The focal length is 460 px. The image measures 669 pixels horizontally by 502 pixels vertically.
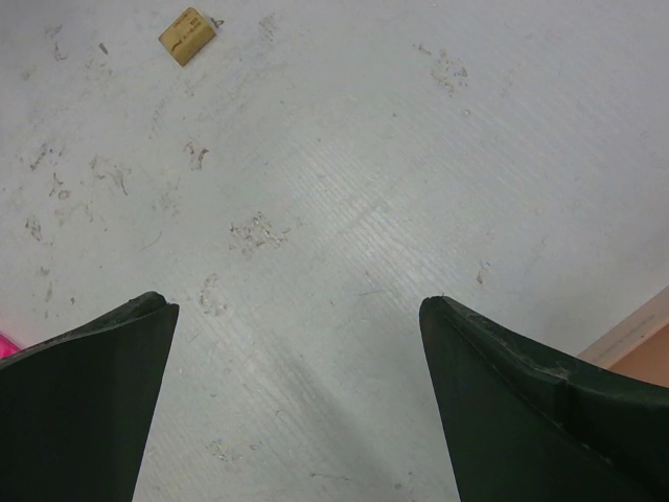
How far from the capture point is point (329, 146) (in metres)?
0.271

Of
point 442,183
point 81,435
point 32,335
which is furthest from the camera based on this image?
point 32,335

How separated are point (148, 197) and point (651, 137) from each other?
287 millimetres

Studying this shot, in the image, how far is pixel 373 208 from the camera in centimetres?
25.9

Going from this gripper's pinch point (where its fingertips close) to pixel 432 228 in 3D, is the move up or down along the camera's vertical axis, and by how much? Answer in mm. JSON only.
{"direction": "up", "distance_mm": 30}

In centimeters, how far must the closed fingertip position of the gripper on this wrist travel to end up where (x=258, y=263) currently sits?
12.3

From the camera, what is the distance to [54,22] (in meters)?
0.337

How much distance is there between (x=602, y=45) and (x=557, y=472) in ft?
0.818

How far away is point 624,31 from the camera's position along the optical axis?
0.809ft

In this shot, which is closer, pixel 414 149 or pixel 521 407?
pixel 521 407

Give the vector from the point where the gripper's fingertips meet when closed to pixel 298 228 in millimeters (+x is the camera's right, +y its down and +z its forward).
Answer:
(-8, -31, 117)

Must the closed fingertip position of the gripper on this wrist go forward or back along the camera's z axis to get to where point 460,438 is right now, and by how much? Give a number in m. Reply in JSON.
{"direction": "back", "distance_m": 0.031}

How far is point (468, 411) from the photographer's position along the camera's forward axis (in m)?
0.112

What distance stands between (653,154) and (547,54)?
75 mm

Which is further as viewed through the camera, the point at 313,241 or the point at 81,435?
the point at 313,241

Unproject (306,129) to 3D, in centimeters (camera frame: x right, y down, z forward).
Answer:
(-1.7, -7.4, 27.6)

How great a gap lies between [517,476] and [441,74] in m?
0.229

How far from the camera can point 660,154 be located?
0.765 feet

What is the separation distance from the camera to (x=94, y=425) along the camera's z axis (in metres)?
0.091

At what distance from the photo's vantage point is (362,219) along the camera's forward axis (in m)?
0.259

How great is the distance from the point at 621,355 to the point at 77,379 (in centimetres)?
20.5

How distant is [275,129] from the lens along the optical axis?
28.0 cm

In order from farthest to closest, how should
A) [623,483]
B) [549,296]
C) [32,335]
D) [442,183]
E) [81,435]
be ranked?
[32,335], [442,183], [549,296], [81,435], [623,483]

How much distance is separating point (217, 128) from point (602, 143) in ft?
0.720

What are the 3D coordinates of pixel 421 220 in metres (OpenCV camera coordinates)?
(0.047, -0.017, 0.252)

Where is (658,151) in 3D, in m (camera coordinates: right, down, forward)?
(0.160, -0.050, 0.234)

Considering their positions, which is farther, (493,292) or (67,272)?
(67,272)
